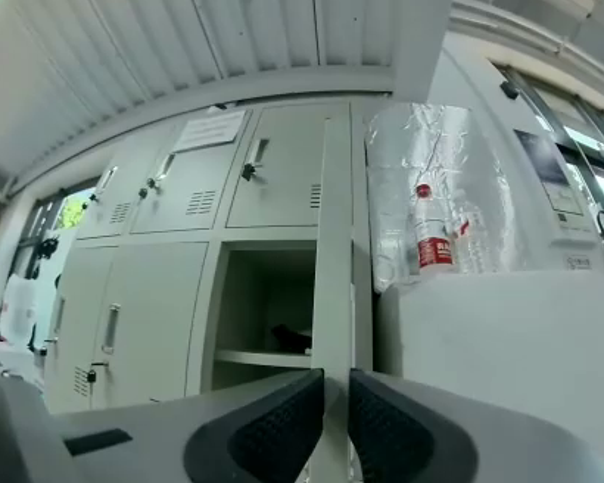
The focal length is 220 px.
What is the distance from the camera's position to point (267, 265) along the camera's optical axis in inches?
22.37

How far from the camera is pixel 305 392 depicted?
3.55 inches

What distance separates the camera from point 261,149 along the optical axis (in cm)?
55.2

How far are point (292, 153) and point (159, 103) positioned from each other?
1855mm

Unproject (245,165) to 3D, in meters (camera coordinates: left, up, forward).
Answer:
(0.129, 0.170, 0.494)

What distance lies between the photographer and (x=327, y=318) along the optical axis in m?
0.113

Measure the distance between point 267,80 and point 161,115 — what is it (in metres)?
0.861

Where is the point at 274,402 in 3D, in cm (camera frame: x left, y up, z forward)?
(1.2, -6.1, 7.3)

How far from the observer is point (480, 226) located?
388 mm

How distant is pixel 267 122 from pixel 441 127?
543 mm

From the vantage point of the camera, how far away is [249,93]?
142.7 cm

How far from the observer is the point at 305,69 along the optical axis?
4.547ft

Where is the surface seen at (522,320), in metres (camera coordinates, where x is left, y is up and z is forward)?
(-0.340, -0.121, 0.232)

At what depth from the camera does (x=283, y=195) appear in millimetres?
475

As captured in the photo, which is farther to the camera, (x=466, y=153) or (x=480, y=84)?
(x=480, y=84)

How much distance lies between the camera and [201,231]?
18.60 inches

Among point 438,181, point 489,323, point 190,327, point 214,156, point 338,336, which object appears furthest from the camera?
point 214,156

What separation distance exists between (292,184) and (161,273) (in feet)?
1.113

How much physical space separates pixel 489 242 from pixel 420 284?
245mm

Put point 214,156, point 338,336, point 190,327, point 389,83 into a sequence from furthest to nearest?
point 389,83 > point 214,156 > point 190,327 > point 338,336

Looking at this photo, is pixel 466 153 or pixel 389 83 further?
pixel 389 83

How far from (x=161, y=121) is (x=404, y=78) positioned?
5.880 feet

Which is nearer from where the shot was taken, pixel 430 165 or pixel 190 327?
pixel 190 327
